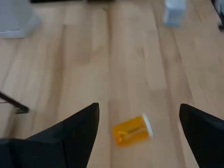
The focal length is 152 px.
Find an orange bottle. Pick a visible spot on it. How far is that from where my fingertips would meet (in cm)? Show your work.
Where the fingertips would meet: pixel (142, 111), depth ~ 11.0 cm
Orange bottle: pixel (131, 129), depth ~ 27.1 cm
Ahead = object depth - fingertip depth = 27.1 - 11.0 = 16.1 cm
Right of the fingertips ~ -0.5 cm
Down from the fingertips ~ 6.1 cm
Total distance = sqrt(ahead**2 + right**2 + down**2) = sqrt(16.1**2 + (-0.5)**2 + 6.1**2) = 17.2 cm
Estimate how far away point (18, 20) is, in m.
0.397
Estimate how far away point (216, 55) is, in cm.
38.9
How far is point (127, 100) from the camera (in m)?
0.336
